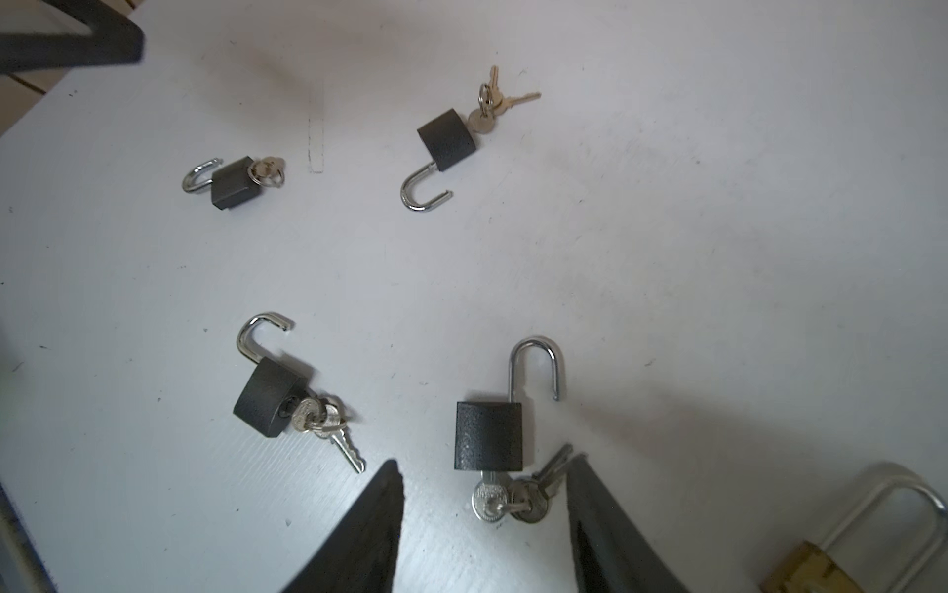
If this shot were displayed unmirrored, unlike a selfie preview, is the black padlock @ (489,436) on the left or right of the brass padlock @ (806,571)?
1) right
2) left
2)
In the camera image, does the brass padlock @ (806,571) fail to be on the gripper's right?
1) no
2) yes
1)
